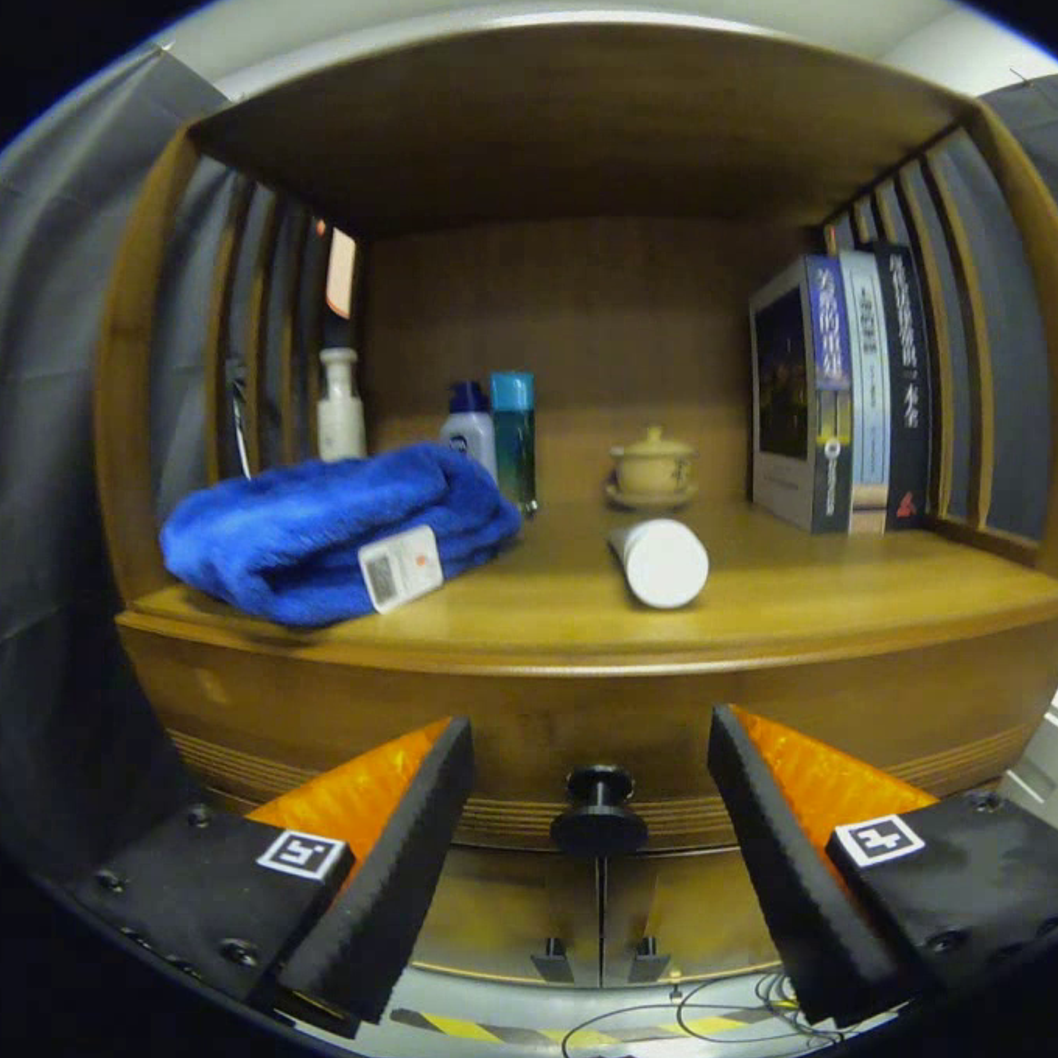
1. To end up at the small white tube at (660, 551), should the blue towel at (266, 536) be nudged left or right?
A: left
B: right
B
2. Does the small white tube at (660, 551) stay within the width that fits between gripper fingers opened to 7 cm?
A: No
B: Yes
B
